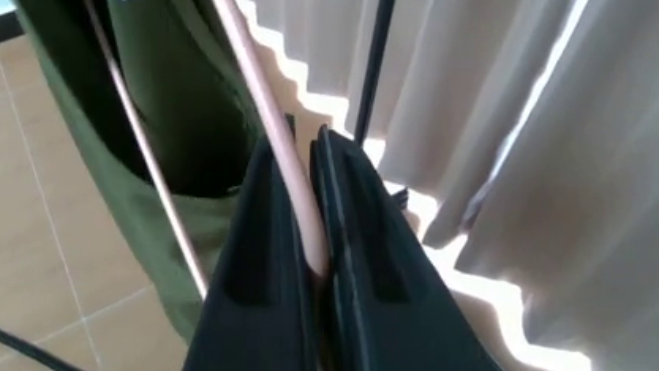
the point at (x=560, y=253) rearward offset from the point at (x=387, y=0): 19.1 cm.
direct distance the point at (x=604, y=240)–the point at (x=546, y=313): 24.0 cm.
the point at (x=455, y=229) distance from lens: 110.3 cm.
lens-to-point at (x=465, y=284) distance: 109.8 cm.
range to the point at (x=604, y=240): 81.6 cm.
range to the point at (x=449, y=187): 101.3 cm.
